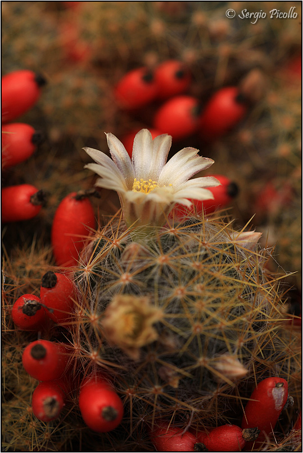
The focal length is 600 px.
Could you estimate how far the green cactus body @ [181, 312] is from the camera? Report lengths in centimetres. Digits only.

7.0

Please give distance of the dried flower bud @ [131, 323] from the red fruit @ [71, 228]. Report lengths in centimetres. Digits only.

2.3

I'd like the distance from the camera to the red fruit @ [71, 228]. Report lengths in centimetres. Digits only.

8.4

